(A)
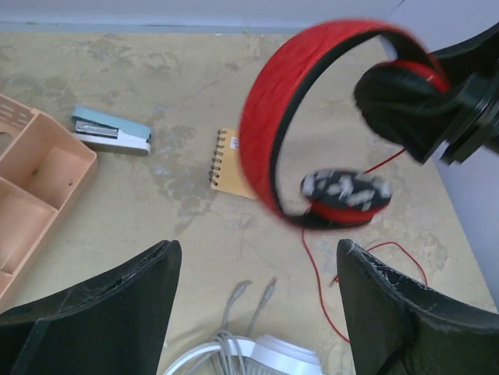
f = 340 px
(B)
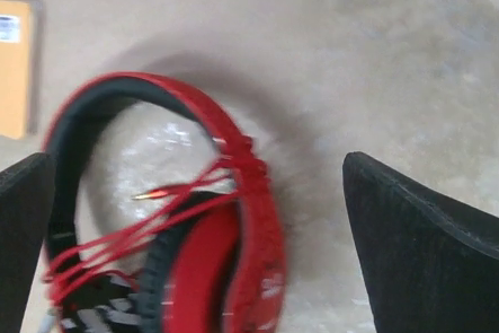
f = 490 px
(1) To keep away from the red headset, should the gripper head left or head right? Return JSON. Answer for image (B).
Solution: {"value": "right"}
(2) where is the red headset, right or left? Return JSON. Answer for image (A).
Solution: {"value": "right"}
